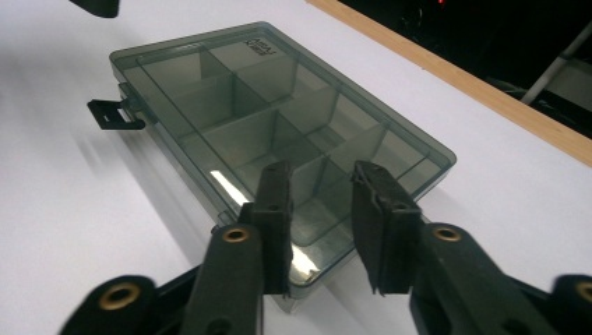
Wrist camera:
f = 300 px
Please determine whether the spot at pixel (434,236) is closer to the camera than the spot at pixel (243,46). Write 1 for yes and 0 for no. 1
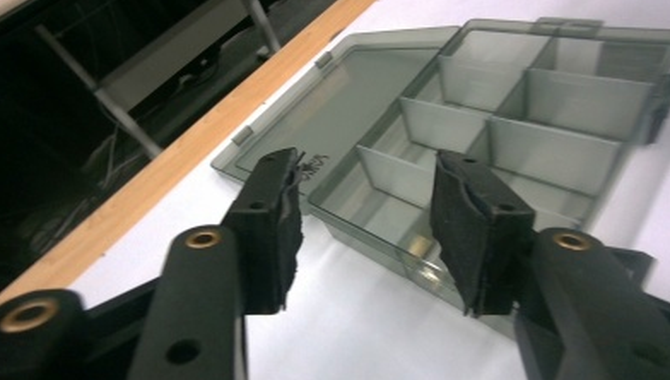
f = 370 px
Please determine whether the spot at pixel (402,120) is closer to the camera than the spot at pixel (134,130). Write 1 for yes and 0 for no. 1
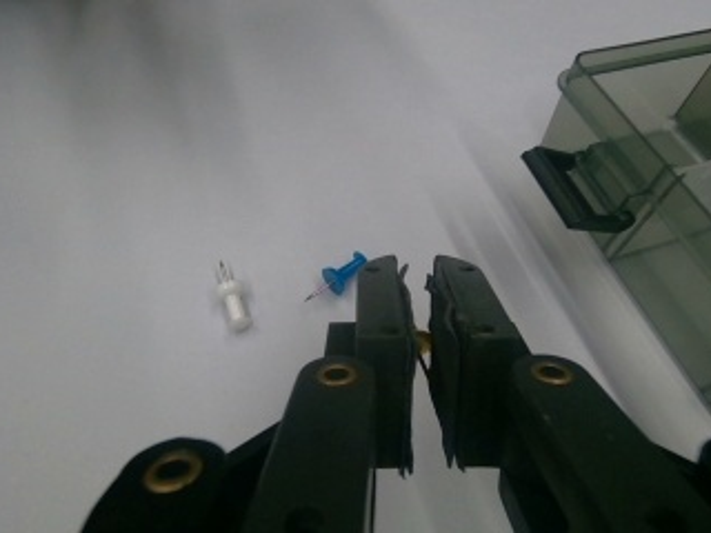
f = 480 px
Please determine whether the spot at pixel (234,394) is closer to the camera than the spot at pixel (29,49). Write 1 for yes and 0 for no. 1
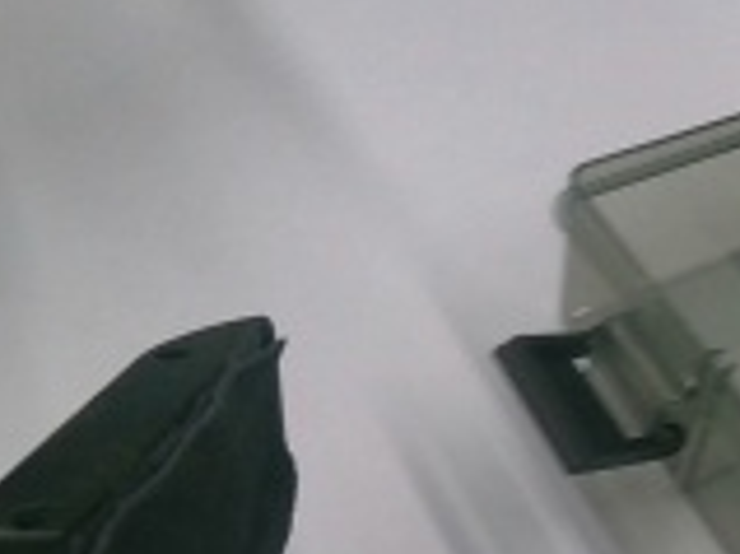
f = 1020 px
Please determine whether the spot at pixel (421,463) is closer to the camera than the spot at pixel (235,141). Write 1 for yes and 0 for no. 1
